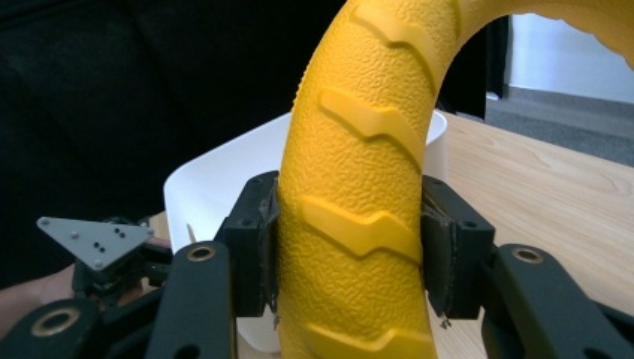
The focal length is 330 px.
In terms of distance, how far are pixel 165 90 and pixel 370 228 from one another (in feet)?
4.249

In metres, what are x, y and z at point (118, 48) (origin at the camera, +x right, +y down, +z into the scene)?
(-0.653, -0.432, 1.066)

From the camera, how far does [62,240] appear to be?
0.933 feet

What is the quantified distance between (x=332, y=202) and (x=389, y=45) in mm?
39

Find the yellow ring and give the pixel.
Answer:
[359, 186]

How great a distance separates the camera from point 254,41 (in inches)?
49.94

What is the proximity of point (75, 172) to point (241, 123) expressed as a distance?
621 mm

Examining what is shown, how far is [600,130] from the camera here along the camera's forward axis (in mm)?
1322

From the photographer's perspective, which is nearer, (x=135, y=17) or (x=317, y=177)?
(x=317, y=177)

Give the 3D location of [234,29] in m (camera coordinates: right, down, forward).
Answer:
(-0.310, -0.564, 1.216)

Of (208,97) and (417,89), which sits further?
(208,97)

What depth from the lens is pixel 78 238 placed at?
293 millimetres

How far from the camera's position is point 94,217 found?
47.56 inches

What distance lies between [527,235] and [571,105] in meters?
1.491

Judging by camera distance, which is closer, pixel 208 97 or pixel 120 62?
pixel 120 62

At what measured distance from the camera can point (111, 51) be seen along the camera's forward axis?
105.7cm

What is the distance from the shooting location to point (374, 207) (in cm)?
7.3

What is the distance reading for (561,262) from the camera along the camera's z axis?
303mm
